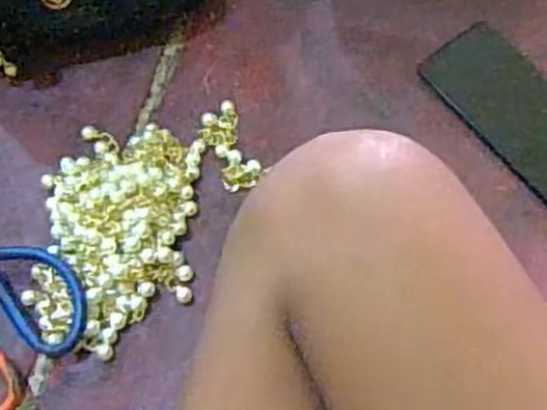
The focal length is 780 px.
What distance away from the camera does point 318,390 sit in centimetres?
41.1

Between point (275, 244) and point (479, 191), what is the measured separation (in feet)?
0.884

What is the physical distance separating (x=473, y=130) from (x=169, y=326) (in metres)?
0.291

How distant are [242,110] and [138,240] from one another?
0.140 metres

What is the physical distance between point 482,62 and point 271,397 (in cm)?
37.6

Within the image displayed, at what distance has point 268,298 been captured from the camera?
42.1 cm

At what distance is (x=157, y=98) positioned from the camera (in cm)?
66.0

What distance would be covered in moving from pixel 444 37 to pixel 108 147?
303 mm

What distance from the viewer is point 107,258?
0.583 m

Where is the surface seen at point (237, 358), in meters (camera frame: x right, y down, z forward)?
(-0.020, 0.080, 0.426)

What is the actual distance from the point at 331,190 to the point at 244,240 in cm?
5.7

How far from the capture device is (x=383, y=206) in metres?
0.400

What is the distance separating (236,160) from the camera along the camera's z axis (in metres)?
0.624

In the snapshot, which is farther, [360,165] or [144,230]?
[144,230]

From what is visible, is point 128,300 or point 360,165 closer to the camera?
point 360,165

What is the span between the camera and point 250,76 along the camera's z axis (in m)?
0.661

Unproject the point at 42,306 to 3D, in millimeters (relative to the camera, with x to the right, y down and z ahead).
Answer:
(-171, 73, 583)

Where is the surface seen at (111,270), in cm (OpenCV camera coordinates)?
(-11.9, 4.7, 58.1)

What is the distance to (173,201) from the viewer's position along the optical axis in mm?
603

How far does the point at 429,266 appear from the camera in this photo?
395 mm
